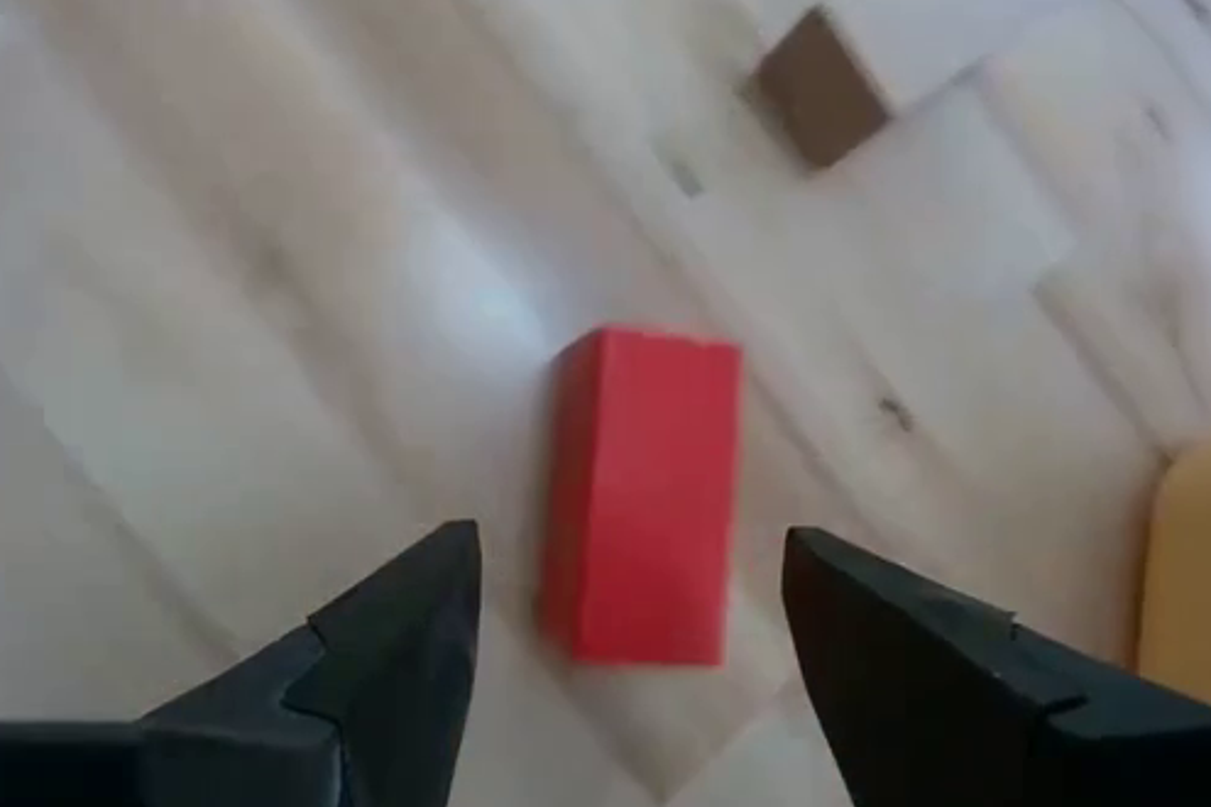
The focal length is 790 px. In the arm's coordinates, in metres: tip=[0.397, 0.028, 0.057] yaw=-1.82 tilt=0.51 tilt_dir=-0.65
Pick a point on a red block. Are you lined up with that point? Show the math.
Red block: at (642, 526)
Where the gripper would land: (589, 544)
Error right in the image: about 0.010 m
Error up in the image: about 0.002 m
Image right, in the arm's axes = (cos(yaw), sin(yaw)) = (cos(-1.82), sin(-1.82)) = (-0.247, -0.969)
Image up, in the arm's axes = (-sin(yaw), cos(yaw)) = (0.969, -0.247)
Move = error right * image right + error up * image up = 0.010 * (-0.247, -0.969) + 0.002 * (0.969, -0.247) = (-0.001, -0.010) m
New position = tip + move = (0.397, 0.028) + (-0.001, -0.010) = (0.396, 0.018) m
Length of the move = sqrt((-0.001)^2 + (-0.010)^2) = 0.010 m
Lined up (within 0.02 m)? 0.010 < 0.02, so yes
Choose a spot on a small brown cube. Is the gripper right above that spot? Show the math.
Small brown cube: at (823, 86)
Where the gripper would land: (589, 544)
Error right in the image: about 0.055 m
Error up in the image: about 0.097 m
Image right, in the arm's axes = (cos(yaw), sin(yaw)) = (cos(-1.82), sin(-1.82)) = (-0.247, -0.969)
Image up, in the arm's axes = (-sin(yaw), cos(yaw)) = (0.969, -0.247)
Move = error right * image right + error up * image up = 0.055 * (-0.247, -0.969) + 0.097 * (0.969, -0.247) = (0.080, -0.077) m
New position = tip + move = (0.397, 0.028) + (0.080, -0.077) = (0.477, -0.049) m
Length of the move = sqrt(0.080^2 + (-0.077)^2) = 0.111 m
Lined up (within 0.02 m)? 0.111 >= 0.02, so no
